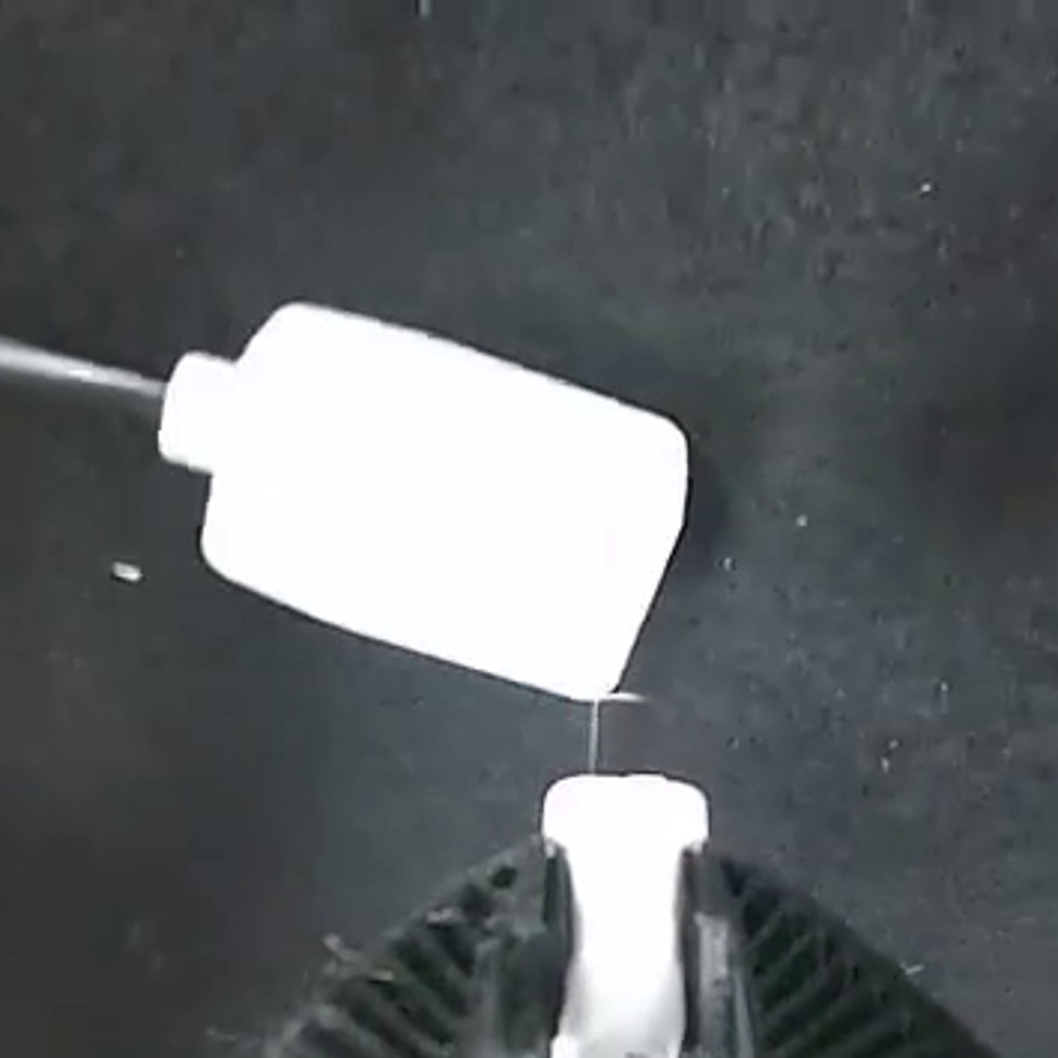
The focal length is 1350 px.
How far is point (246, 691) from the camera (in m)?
0.185
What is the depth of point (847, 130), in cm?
13.9
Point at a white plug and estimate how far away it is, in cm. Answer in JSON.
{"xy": [446, 500], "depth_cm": 14.5}
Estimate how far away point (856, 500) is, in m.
0.166
